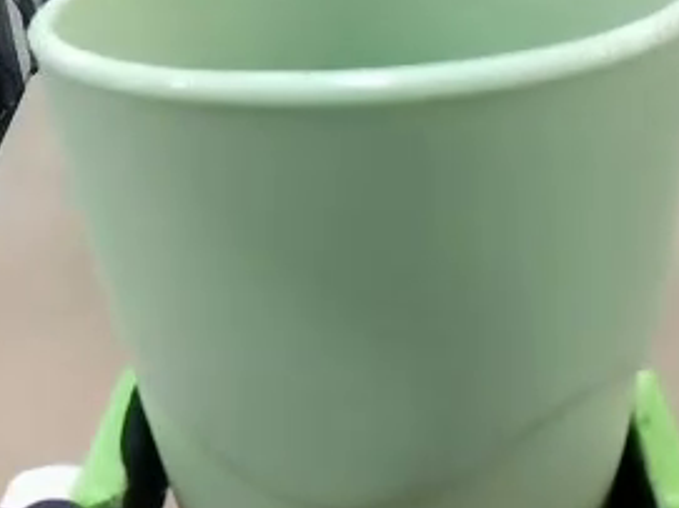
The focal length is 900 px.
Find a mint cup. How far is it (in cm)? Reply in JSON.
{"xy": [377, 153], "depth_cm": 6.6}
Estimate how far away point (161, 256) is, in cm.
7.7
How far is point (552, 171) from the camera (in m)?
0.069
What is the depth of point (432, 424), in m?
0.078
